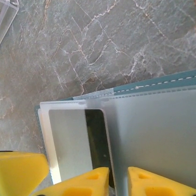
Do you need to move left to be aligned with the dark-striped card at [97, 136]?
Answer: yes
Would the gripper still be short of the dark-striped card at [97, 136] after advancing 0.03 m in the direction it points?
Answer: no
